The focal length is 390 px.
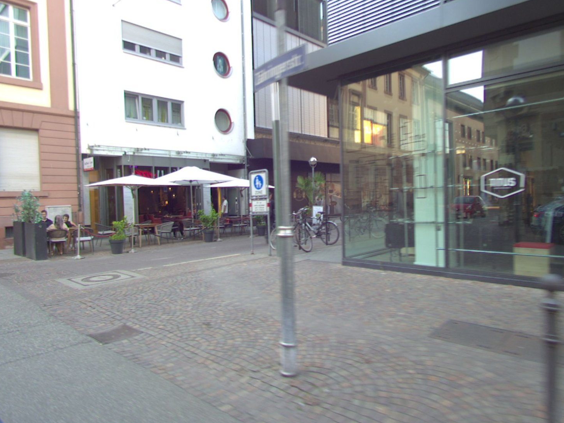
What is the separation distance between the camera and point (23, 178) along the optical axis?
1347 centimetres

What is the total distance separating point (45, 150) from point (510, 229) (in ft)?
47.8

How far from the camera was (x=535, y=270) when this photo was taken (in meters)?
5.89

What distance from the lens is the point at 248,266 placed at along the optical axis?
8383mm

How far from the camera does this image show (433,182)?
7.08 meters

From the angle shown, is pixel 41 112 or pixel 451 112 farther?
pixel 41 112

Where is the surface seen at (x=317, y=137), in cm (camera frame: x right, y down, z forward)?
(229, -472, 2532)

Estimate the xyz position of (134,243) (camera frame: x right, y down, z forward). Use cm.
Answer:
(-536, 113, 1401)

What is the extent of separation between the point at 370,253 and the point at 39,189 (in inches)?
474

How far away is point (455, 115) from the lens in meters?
6.97

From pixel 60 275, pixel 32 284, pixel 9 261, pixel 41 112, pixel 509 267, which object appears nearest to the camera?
pixel 509 267

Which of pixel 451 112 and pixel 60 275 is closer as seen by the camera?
pixel 451 112

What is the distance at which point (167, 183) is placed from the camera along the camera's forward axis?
540 inches

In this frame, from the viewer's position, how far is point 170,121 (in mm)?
17718

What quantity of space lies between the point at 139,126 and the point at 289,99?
14828 millimetres

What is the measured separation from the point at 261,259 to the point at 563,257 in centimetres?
580

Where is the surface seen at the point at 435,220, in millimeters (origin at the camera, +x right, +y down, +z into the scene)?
(2768, 161, 7036)

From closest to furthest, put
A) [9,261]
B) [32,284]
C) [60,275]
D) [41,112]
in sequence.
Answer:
[32,284] → [60,275] → [9,261] → [41,112]

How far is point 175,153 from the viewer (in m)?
17.7

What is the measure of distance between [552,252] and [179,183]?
13.9 m

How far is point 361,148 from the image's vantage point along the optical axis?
30.0 meters

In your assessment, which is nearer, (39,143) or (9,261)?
(9,261)

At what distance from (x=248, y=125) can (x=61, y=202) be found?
33.6 ft
